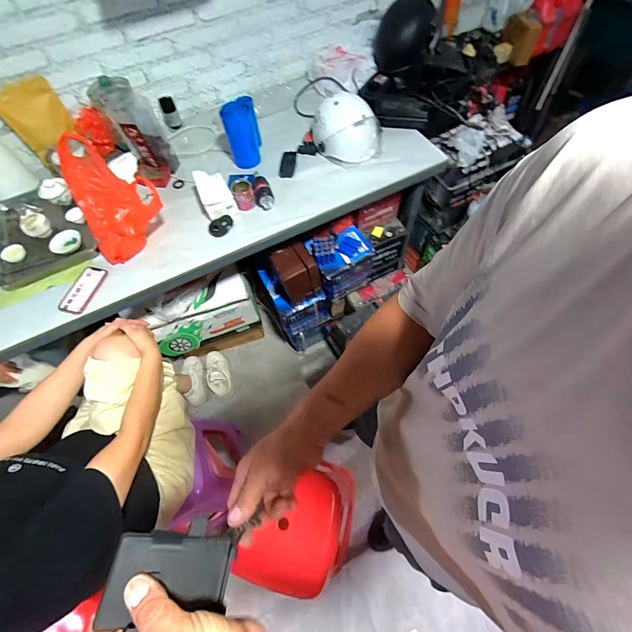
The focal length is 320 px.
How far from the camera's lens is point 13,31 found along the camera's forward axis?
3.032 ft

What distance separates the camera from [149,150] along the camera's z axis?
105.4 cm

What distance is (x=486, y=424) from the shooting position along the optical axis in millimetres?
256

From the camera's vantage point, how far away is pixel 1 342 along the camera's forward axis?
2.780 feet

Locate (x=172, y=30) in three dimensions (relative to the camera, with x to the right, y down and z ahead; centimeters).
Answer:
(-49.3, -97.8, 109.3)

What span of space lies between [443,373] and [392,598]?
1286 mm

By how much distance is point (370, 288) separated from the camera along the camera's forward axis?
135.0cm

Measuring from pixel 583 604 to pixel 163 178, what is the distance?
4.294 feet

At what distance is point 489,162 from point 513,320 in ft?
4.002

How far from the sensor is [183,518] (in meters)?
0.925

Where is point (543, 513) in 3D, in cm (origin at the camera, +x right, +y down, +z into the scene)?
(15.0, 13.0, 21.2)

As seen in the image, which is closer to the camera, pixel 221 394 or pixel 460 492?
pixel 460 492

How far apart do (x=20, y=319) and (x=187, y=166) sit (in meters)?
0.690

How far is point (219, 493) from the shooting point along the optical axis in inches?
40.42

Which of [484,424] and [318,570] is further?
[318,570]

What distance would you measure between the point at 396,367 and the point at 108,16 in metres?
1.403

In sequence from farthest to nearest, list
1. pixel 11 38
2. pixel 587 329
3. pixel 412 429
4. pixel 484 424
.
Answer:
pixel 11 38 → pixel 412 429 → pixel 484 424 → pixel 587 329

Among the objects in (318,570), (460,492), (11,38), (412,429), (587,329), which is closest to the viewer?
(587,329)

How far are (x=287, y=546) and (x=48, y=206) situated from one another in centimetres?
131.6

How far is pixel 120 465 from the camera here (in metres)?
0.613

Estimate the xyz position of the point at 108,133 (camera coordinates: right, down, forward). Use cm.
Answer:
(-73.2, -64.5, 112.4)

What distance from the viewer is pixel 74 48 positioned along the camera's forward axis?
997 mm
